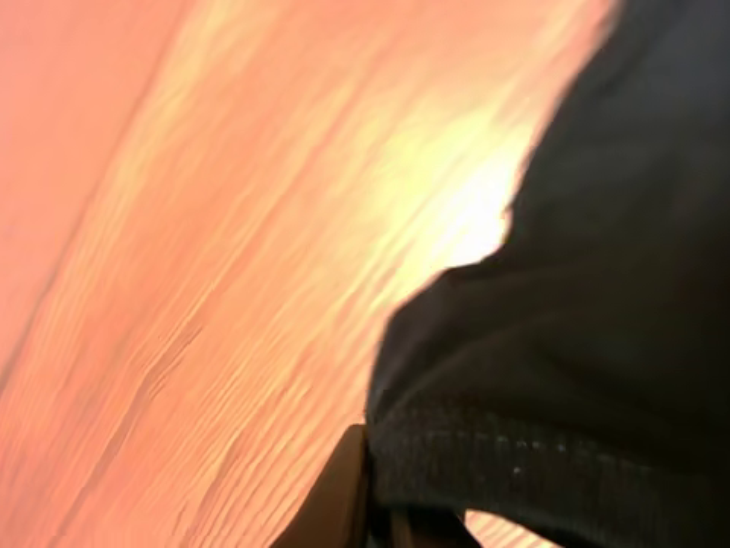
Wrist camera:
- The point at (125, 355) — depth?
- Depth: 0.440m.
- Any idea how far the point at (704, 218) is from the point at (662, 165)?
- About 0.032m apart.
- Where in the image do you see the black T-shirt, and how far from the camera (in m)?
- (688, 274), 0.195m
